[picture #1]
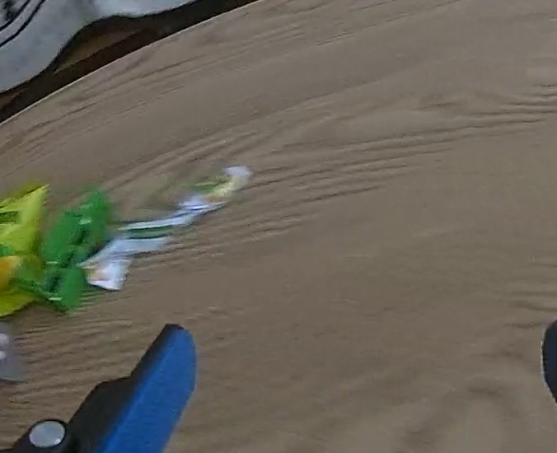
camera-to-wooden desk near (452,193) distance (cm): 23
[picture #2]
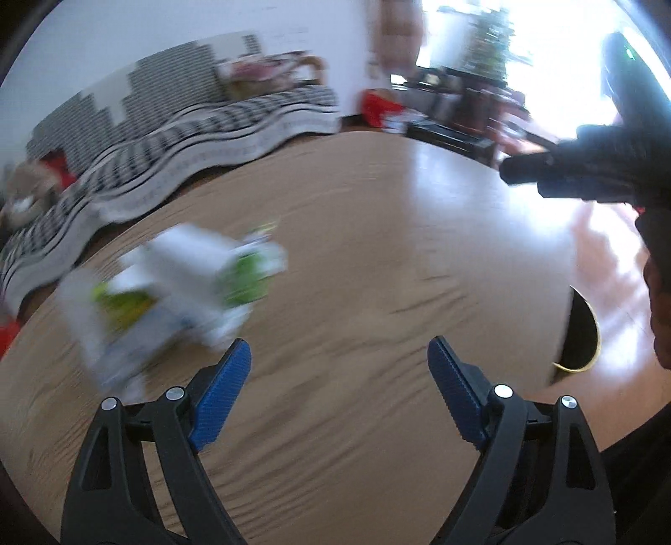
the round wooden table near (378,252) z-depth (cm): 25
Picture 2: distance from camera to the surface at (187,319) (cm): 17
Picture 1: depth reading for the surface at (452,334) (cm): 19
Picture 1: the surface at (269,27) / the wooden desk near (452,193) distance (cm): 23
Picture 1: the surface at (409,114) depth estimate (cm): 27
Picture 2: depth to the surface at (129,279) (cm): 16
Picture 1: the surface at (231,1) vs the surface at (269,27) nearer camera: surface at (269,27)
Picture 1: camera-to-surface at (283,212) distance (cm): 27
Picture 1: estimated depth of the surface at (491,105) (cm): 25
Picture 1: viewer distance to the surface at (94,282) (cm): 28
